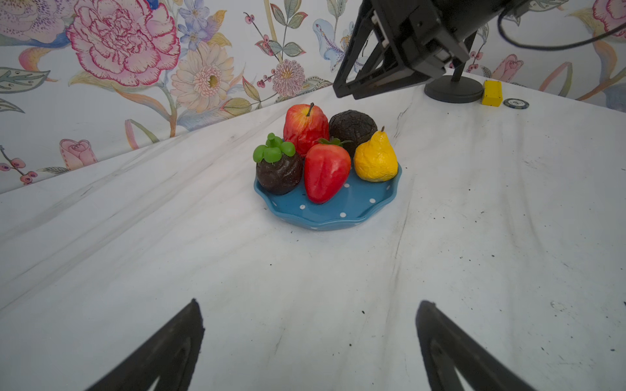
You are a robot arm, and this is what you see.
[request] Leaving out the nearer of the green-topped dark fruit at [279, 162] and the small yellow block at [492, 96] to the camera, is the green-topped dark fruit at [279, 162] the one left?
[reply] no
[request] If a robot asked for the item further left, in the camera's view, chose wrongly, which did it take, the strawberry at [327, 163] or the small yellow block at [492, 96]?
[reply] the small yellow block
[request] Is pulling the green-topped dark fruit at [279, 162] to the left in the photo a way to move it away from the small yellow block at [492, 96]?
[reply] yes
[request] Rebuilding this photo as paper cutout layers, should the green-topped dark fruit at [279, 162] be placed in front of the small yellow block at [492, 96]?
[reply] yes
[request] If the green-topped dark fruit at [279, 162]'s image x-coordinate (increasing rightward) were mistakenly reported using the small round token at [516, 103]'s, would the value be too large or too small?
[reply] too large
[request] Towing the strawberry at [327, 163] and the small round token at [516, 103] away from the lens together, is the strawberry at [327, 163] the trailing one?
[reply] yes
